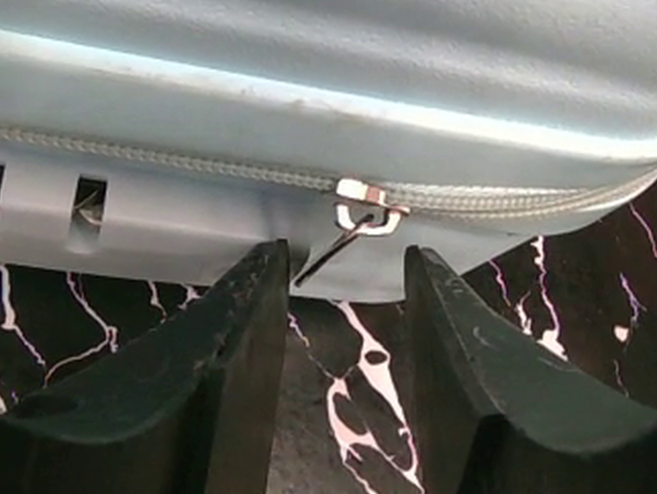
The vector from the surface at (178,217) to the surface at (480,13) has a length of 8.1 cm.
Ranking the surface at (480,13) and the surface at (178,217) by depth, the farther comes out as the surface at (178,217).
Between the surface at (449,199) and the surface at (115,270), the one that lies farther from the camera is the surface at (115,270).
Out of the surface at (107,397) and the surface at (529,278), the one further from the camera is the surface at (529,278).
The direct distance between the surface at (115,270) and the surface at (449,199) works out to 9.5 cm.
